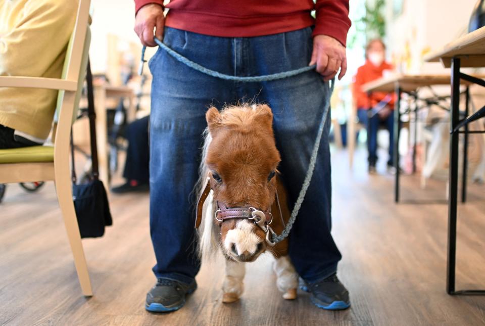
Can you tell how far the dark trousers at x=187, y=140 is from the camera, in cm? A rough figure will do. around 215 cm
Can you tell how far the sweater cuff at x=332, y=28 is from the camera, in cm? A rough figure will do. around 213 cm
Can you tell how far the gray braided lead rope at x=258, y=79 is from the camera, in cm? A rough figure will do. around 209 cm
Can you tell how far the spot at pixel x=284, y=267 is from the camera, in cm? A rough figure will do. around 231 cm
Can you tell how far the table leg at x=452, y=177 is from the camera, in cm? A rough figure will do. around 230 cm
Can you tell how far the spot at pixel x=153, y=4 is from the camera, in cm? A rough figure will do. around 214 cm
